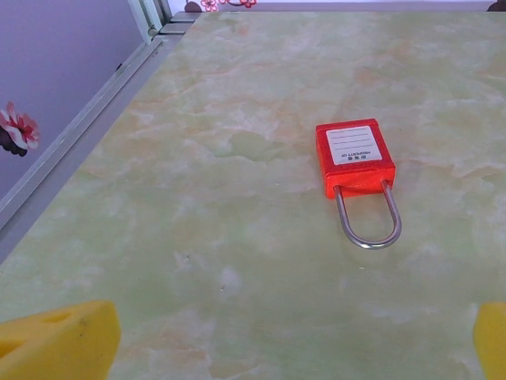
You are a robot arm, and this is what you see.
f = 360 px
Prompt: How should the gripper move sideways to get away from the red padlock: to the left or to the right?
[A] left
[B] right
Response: [A]

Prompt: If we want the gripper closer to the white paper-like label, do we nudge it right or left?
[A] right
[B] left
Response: [A]

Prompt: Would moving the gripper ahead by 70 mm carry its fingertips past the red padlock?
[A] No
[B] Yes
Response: [A]

